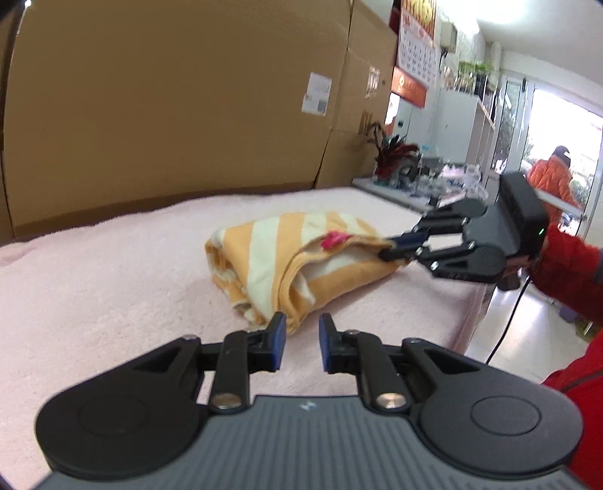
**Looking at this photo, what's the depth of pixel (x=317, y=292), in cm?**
around 22.3 cm

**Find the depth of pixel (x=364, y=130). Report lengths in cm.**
around 75.4 cm

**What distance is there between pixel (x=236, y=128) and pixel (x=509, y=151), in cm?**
around 227.9 cm

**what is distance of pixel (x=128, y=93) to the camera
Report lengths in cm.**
around 28.9 cm

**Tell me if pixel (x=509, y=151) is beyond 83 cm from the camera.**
yes

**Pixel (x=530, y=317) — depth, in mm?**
around 1562 mm

